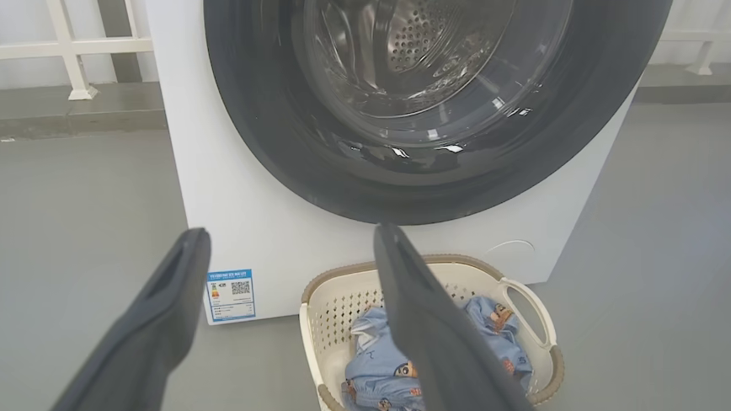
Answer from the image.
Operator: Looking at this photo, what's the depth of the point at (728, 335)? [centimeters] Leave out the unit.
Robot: 73.2
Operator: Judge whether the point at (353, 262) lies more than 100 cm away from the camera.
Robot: nope
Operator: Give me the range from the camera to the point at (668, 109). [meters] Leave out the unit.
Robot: 1.505
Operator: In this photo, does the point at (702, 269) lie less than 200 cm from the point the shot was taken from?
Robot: yep
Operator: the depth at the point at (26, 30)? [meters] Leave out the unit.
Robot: 0.913
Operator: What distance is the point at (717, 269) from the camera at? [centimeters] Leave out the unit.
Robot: 86.0
